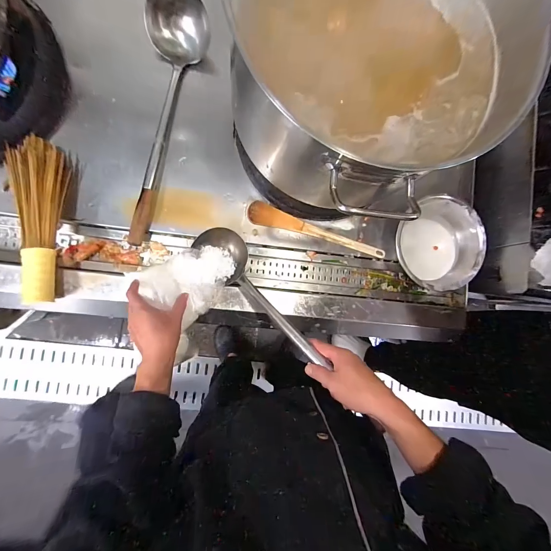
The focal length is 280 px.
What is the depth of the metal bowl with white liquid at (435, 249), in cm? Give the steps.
Endpoints: (440, 195), (440, 291)
Real size ≈ 22.3 cm
Size in pixels = 291 − 195 = 96 px
Depth = focal length × real size ÷ size in pixels = 280 × 22.3 ÷ 96 = 65.0 cm
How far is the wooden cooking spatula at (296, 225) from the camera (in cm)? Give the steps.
Endpoints: (248, 205), (382, 258)
Real size ≈ 33.6 cm
Size in pixels = √((382 − 248)² + (258 − 205)²) = 144 px
Depth = focal length × real size ÷ size in pixels = 280 × 33.6 ÷ 144 = 65.3 cm
